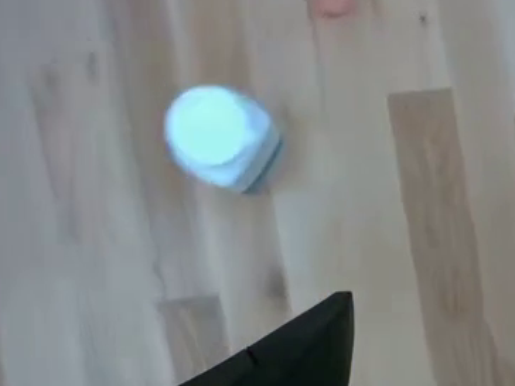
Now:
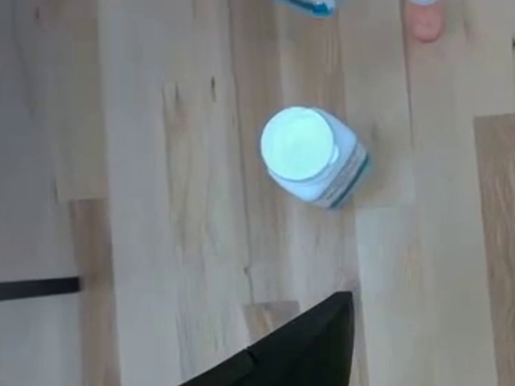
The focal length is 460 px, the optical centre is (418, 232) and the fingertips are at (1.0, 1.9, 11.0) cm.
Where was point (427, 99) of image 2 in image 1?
[339, 77]
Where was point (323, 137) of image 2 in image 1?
[236, 120]
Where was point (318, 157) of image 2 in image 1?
[232, 141]
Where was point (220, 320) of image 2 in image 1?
[128, 320]
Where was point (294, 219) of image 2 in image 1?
[206, 207]
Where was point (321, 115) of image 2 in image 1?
[232, 96]
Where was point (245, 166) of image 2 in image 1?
[139, 150]
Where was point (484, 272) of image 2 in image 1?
[408, 246]
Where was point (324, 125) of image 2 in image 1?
[236, 106]
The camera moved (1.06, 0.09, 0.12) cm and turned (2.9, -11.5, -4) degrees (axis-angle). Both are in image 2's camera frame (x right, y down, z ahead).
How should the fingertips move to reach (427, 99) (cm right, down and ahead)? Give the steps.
Match in image 1: (339, 77)
Lens distortion: small
With the camera's turn undone = (339, 77) rotated by (-2.9, 11.5, 4) degrees = (442, 102)
Disparity in x = 442 - 427 = 15 px
Pixels from centre = 442 - 418 = 24 px
Depth = (focal length * move right - pixels from centre * move ahead) / disparity = (460 * 1.06 - 24 * 0.12) / 15 = (487.6 - 2.88) / 15 = 484.72 / 15 = 32.3 cm
Right of the camera = (x - centre x) * depth / focal length = (427 - 418) * 32.3 / 460 = 0.6 cm
Down from the camera = (y - centre y) * depth / focal length = (99 - 232) * 32.3 / 460 = -9.3 cm
Offset = (right, down, depth) - fingertips = (0.6, -9.3, 32.3) - (1.0, 1.9, 11.0) = (-0.4, -11.2, 21.3) cm
Between the fingers? no
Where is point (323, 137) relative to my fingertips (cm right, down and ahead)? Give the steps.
Match in image 1: (236, 120)
Lens distortion: small
With the camera's turn undone = (236, 120) rotated by (-2.9, 11.5, 4) degrees = (344, 141)
Disparity in x = 344 - 323 = 21 px
Pixels from centre = 344 - 418 = -74 px
Depth = (focal length * move right - pixels from centre * move ahead) / disparity = (460 * 1.06 - (-74) * 0.12) / 21 = (487.6 - (-8.88)) / 21 = 496.48 / 21 = 23.6 cm
Right of the camera = (x - centre x) * depth / focal length = (323 - 418) * 23.6 / 460 = -4.9 cm
Down from the camera = (y - centre y) * depth / focal length = (137 - 232) * 23.6 / 460 = -4.9 cm
Offset = (right, down, depth) - fingertips = (-4.9, -4.9, 23.6) - (1.0, 1.9, 11.0) = (-5.9, -6.8, 12.6) cm
Between the fingers? no
